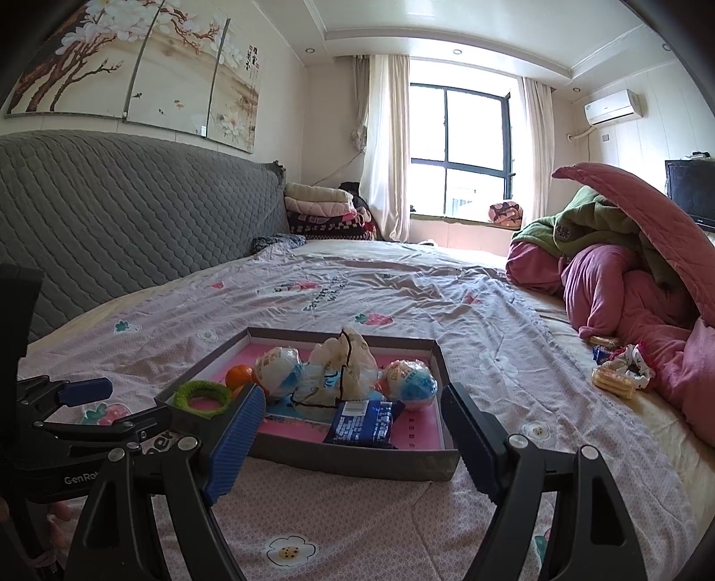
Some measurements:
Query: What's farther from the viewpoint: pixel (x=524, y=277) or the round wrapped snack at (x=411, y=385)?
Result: Pixel (x=524, y=277).
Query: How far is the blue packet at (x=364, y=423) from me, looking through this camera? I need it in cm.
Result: ~22.1 cm.
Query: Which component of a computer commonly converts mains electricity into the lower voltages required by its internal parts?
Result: The power supply unit
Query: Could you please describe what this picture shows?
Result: The picture shows a bedroom in which a shallow container of assorted small items rests on a bed in front of black gripper jaws, with folded bedding and a bright window behind.
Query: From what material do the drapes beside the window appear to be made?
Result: Thin fabric
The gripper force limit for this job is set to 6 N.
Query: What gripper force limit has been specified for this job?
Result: 6 N
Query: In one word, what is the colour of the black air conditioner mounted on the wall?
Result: White
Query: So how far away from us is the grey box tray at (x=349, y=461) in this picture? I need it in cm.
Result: ~19.6 cm.
